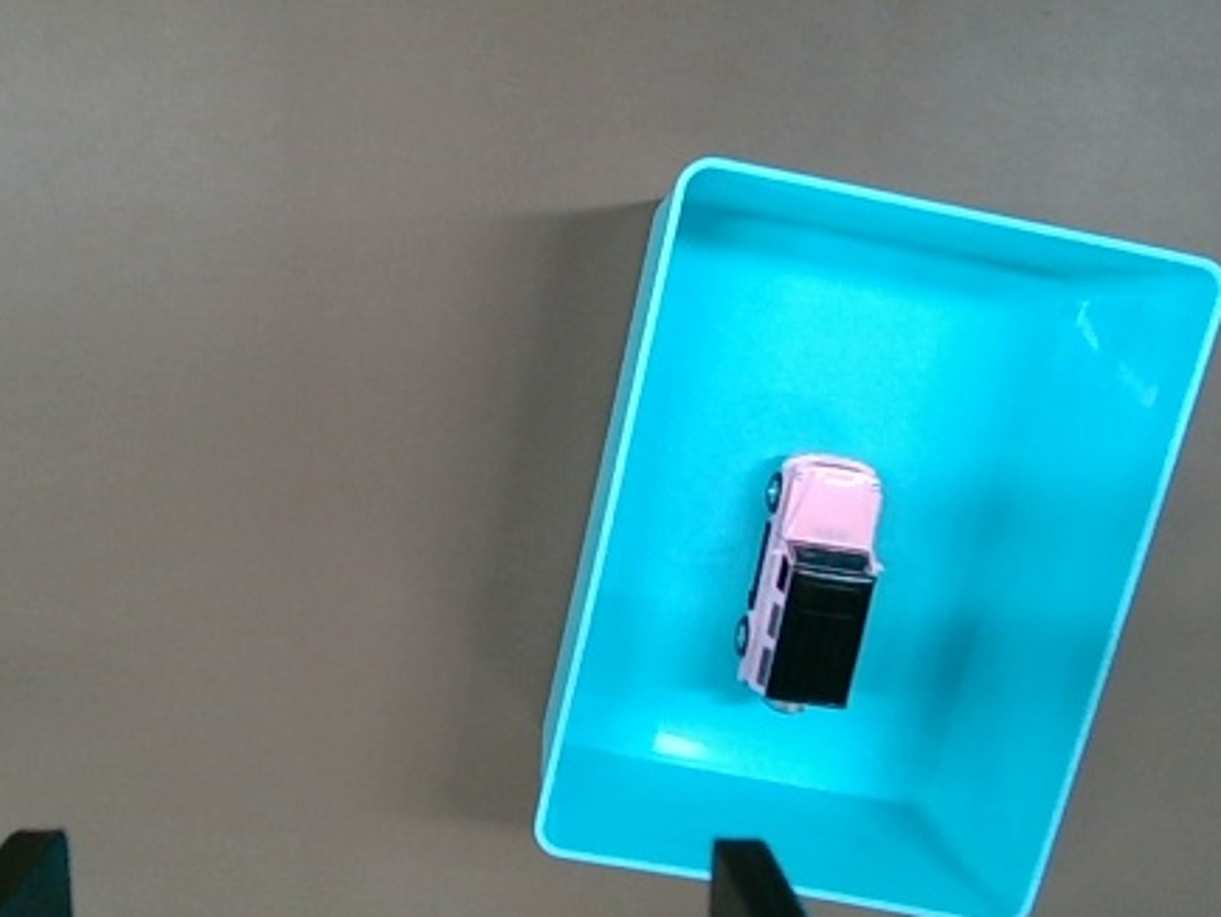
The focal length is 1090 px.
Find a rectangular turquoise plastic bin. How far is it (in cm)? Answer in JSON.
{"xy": [1008, 364], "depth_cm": 55.9}
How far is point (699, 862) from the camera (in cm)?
51.7
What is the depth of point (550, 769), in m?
0.50
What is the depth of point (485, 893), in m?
0.62
